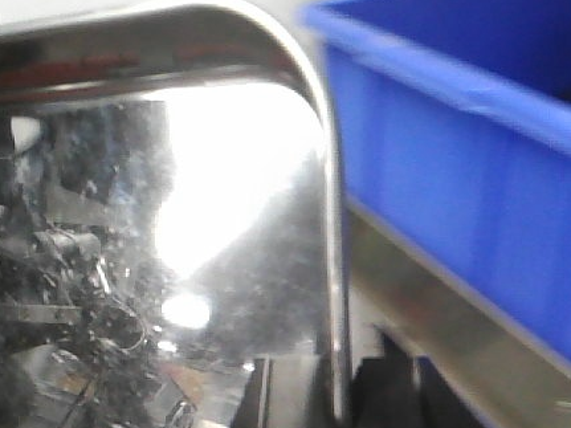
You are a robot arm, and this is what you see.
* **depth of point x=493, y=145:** 38.8 cm
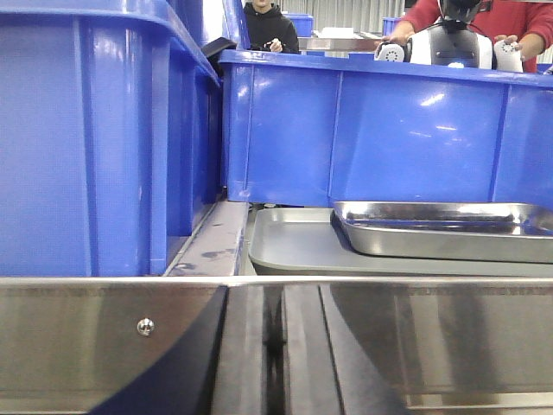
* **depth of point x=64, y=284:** 23.8 cm
